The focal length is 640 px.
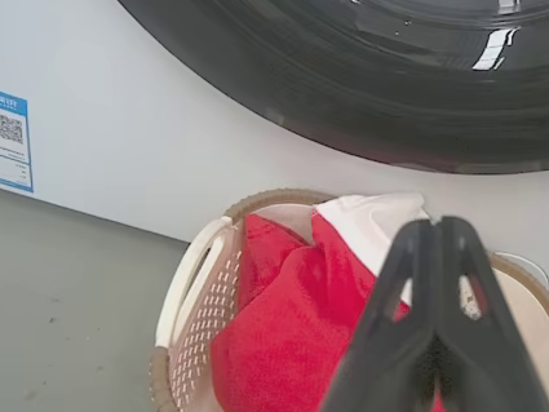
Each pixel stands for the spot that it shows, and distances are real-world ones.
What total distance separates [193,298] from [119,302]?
14.6 cm

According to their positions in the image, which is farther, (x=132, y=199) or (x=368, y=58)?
(x=132, y=199)

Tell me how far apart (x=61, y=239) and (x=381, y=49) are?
0.371m

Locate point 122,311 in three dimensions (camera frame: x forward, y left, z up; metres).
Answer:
(0.600, 0.124, -0.089)

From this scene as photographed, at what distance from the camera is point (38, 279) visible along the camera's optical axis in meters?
0.610

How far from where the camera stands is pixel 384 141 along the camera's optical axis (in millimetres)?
436

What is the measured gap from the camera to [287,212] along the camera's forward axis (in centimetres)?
53.6

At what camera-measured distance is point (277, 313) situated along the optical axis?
18.71 inches

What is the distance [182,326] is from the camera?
18.26 inches

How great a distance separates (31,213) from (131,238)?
9.1 cm

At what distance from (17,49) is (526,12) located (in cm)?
37.5

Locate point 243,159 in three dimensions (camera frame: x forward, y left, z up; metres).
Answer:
(0.539, 0.023, 0.038)

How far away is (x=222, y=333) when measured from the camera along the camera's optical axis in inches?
19.89

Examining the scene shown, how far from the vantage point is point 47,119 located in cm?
55.9

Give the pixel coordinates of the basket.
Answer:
(184, 407)

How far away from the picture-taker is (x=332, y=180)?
20.86 inches

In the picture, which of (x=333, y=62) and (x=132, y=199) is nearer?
(x=333, y=62)
